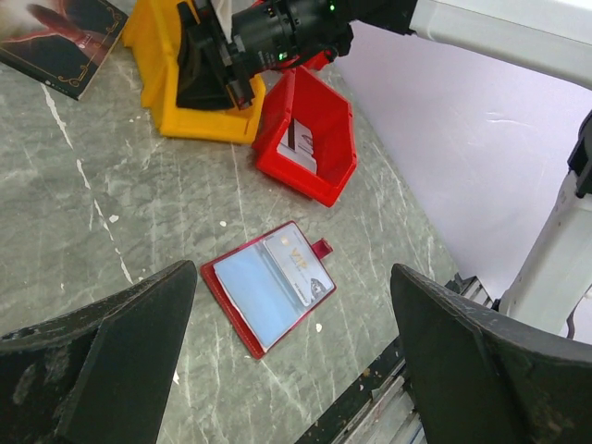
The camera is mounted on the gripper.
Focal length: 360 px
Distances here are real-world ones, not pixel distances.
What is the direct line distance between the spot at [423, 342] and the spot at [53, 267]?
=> About 27.6 centimetres.
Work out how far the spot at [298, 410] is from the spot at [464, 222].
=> About 55.1 centimetres.
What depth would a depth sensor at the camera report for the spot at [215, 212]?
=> About 39.7 centimetres.
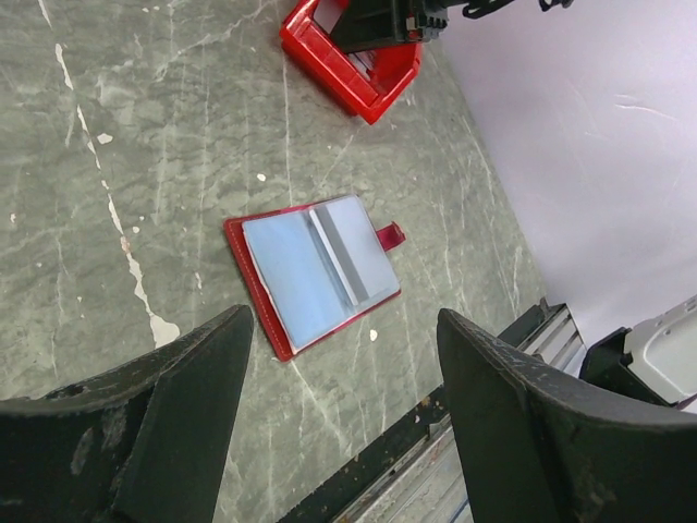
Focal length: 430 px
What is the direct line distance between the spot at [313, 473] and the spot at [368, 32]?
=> About 35.8 centimetres.
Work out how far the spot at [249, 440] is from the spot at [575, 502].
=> About 23.1 centimetres.
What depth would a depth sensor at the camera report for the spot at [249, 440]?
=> About 26.0 centimetres.
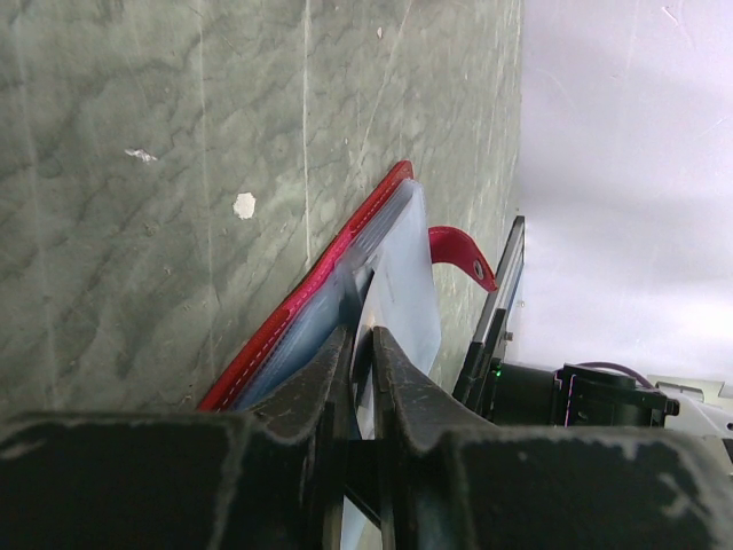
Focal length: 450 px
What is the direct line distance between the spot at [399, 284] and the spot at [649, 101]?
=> About 48.6 centimetres.
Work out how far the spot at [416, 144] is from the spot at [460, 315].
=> About 16.2 centimetres.
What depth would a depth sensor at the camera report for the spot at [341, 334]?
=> About 12.9 centimetres.
